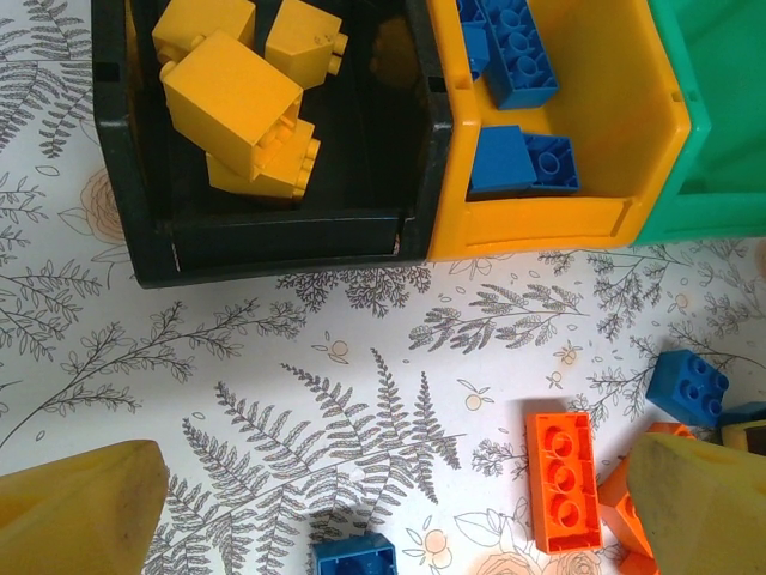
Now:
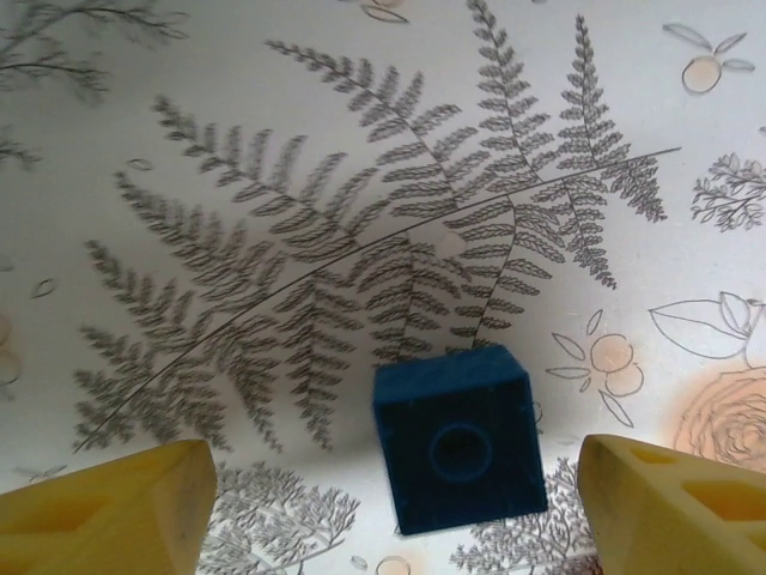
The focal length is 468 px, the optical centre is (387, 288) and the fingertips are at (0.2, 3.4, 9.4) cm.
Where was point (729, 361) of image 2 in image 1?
[493, 548]
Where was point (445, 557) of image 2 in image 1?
out of view
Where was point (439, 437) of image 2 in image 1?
out of view
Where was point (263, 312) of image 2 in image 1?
[250, 507]
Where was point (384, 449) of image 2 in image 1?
out of view
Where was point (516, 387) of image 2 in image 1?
[389, 554]
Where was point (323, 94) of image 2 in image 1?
[304, 391]
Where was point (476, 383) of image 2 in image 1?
[369, 551]
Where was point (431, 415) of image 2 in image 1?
[345, 569]
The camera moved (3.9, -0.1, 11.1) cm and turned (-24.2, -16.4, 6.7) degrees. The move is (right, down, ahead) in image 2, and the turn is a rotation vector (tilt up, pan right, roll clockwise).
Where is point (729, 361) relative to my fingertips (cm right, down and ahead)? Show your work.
Same point in image 1: (493, 548)
Lens distortion: small
Corrected for the turn = (493, 548) rotated by (24.2, 16.4, -6.7) degrees = (644, 321)
Parallax in x = 644 - 729 = -85 px
Pixels from centre = 644 - 387 = 257 px
Depth = (focal length * move right - pixels from centre * move ahead) / parallax = (468 * 3.9 - 257 * 11.1) / (-85) = (1825.2 - 2852.7) / (-85) = -1027.5 / (-85) = 12.1 cm
Right of the camera = (x - centre x) * depth / focal length = (729 - 387) * 12.1 / 468 = 8.8 cm
Down from the camera = (y - centre y) * depth / focal length = (361 - 288) * 12.1 / 468 = 1.9 cm
Offset = (right, down, depth) - fingertips = (8.8, 1.9, 12.1) - (0.2, 3.4, 9.4) = (8.6, -1.5, 2.7) cm
Between the fingers? no
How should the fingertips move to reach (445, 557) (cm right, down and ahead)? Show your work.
Same point in image 1: out of view, so can't triangulate
Depth ~ 12.5 cm
Right of the camera = (x - centre x) * depth / focal length = (445 - 387) * 12.5 / 468 = 1.5 cm
Down from the camera = (y - centre y) * depth / focal length = (557 - 288) * 12.5 / 468 = 7.2 cm
Offset = (right, down, depth) - fingertips = (1.5, 7.2, 12.5) - (0.2, 3.4, 9.4) = (1.3, 3.8, 3.1) cm
Between the fingers? no
